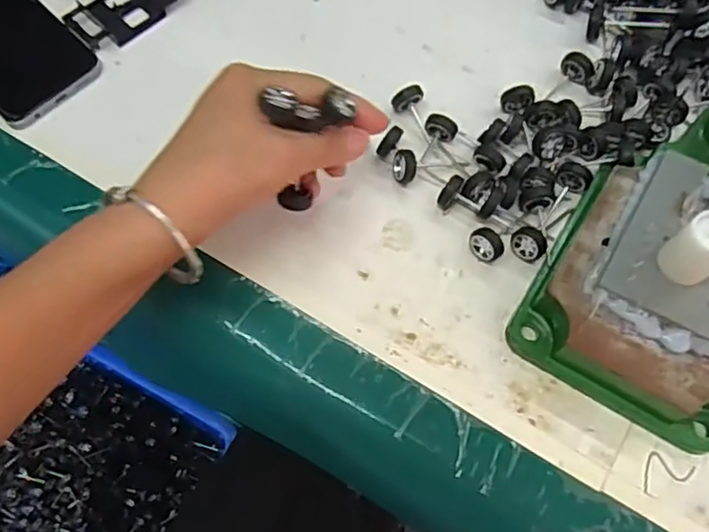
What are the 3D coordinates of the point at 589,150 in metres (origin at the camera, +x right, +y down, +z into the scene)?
(0.138, -0.068, 0.404)

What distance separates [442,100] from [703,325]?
0.660 ft

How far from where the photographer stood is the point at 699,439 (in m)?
0.340

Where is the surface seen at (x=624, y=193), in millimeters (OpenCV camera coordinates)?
(146, -38, 368)

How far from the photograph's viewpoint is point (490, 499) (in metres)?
0.326

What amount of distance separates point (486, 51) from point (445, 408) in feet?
0.800

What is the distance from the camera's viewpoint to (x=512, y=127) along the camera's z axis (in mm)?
408

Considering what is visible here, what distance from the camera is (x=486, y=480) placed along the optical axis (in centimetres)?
32.7

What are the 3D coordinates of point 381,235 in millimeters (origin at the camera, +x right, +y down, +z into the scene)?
(15, -17, 385)

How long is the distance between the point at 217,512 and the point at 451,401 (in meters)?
0.274

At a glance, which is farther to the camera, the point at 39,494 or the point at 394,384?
the point at 39,494

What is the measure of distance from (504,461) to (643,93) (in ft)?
0.821

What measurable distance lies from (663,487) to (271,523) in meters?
0.316

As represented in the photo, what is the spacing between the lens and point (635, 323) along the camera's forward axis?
333 mm

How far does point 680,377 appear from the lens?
1.064 ft

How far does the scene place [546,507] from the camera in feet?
1.066

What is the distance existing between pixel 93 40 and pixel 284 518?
15.81 inches

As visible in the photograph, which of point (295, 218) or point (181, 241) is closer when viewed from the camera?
point (181, 241)

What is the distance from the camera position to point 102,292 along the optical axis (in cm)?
28.2

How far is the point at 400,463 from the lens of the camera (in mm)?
345

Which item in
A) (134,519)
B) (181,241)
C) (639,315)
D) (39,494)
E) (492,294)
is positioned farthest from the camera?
(134,519)

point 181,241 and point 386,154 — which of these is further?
point 386,154

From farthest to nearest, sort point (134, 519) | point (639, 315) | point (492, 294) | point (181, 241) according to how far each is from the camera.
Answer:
point (134, 519) > point (492, 294) > point (639, 315) > point (181, 241)
